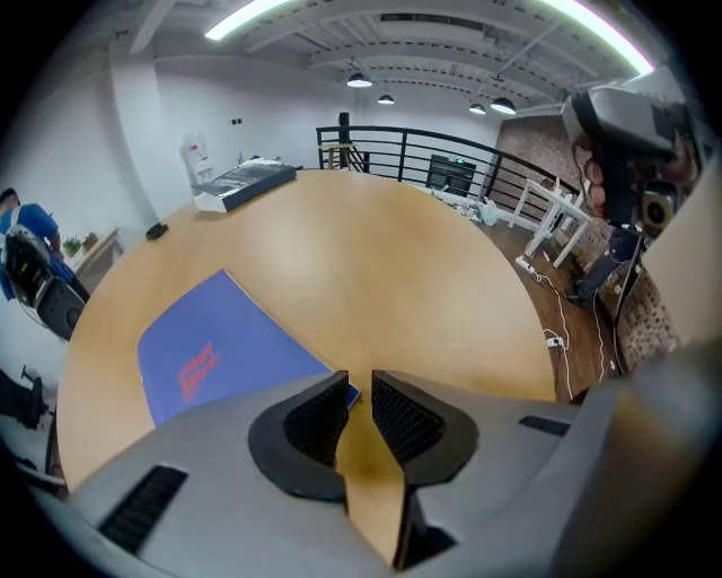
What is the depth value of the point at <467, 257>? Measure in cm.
About 21 cm
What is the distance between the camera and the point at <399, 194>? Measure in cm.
About 36 cm
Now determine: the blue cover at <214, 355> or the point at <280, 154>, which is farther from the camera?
The point at <280, 154>
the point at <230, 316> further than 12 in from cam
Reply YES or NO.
NO
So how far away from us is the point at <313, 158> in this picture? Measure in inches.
About 154 in
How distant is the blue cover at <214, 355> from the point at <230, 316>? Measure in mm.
About 39 mm
